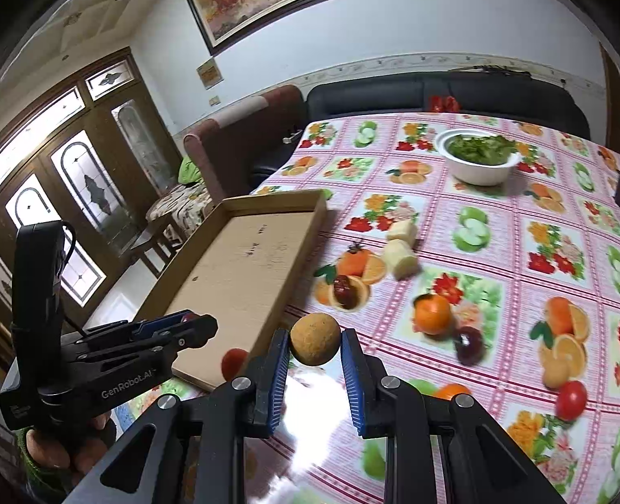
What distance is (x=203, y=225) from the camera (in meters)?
0.407

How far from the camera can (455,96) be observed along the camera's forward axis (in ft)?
3.236

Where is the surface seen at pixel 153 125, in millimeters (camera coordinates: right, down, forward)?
(-2005, -1673, 2467)

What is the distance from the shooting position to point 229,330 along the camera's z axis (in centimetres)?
26.2

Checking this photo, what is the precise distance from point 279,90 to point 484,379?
1960mm

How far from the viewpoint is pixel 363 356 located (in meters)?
0.092

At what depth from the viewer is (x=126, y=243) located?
2.500 meters

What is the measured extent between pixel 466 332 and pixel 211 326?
20.6cm

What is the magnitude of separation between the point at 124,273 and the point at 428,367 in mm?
3315

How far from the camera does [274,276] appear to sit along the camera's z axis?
30.6cm

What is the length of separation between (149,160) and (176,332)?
3363 mm

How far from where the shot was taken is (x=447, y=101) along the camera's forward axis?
986 mm

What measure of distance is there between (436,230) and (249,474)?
330 millimetres

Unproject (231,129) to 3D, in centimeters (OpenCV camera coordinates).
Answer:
(-46.1, -72.3, 129.9)

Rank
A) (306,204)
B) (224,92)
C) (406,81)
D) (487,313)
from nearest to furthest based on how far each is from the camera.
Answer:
(487,313), (306,204), (406,81), (224,92)

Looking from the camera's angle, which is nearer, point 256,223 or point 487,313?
point 487,313

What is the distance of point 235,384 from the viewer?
0.243 ft

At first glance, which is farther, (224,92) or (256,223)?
(224,92)

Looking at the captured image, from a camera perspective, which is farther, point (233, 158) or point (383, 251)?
point (233, 158)

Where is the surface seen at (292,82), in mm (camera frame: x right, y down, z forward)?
(-141, -1374, 1690)

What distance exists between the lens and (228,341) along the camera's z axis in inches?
9.89

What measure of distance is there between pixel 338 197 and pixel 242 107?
133.7cm

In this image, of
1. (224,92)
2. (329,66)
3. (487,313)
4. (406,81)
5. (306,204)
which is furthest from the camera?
(224,92)
